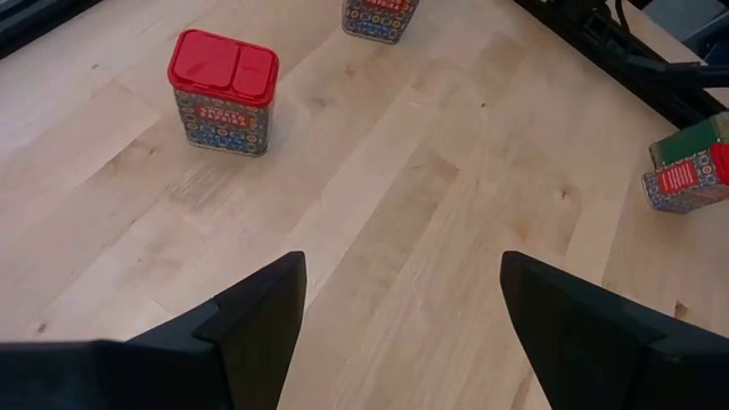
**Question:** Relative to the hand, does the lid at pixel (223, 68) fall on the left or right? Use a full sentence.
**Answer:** To reach the lid at pixel (223, 68), the hand has to go left.

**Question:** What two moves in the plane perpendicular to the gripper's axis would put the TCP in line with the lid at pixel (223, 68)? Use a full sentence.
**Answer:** The in-plane displacement from the gripper axis to the lid at pixel (223, 68) amounts to 0.10 m to the left and 0.06 m up.

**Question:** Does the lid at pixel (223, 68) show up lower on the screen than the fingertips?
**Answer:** No.

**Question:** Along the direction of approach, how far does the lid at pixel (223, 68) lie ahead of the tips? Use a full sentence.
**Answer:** Only counting the approach direction, the lid at pixel (223, 68) is forward of the fingertip plane by 0.16 m.

